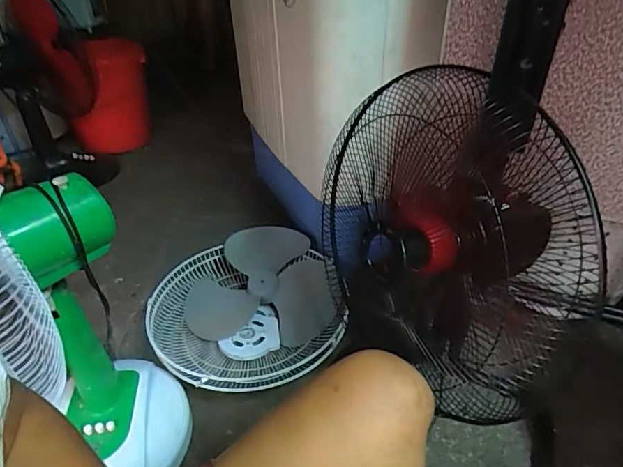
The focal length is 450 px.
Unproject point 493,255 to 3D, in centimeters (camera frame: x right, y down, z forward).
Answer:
(25.1, 3.0, 62.5)

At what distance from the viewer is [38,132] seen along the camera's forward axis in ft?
4.728

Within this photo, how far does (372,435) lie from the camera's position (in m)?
0.392

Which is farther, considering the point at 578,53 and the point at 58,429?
the point at 578,53

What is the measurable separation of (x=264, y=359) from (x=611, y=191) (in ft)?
2.208

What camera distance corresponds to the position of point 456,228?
634mm

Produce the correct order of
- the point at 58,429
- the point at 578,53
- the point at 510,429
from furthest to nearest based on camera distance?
1. the point at 510,429
2. the point at 578,53
3. the point at 58,429

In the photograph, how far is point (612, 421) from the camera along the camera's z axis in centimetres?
82.1

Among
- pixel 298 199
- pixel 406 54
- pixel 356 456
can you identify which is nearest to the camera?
pixel 356 456

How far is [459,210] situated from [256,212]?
0.795 m

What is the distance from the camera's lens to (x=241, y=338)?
3.058 ft

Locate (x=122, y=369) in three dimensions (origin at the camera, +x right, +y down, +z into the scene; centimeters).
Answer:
(-35.4, 25.4, 85.2)

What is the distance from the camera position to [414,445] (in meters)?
0.404

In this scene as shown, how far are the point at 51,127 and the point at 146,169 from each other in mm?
306

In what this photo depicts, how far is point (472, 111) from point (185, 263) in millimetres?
722

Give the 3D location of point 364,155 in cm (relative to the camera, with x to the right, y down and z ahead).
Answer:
(8.6, -12.7, 73.5)

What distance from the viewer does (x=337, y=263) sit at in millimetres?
969

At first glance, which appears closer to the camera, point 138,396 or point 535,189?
point 535,189

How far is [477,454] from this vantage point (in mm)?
768

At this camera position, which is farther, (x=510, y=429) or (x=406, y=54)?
(x=406, y=54)

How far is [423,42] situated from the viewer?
39.10 inches

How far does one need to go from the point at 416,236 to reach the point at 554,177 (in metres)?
0.230

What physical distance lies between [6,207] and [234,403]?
0.533 metres
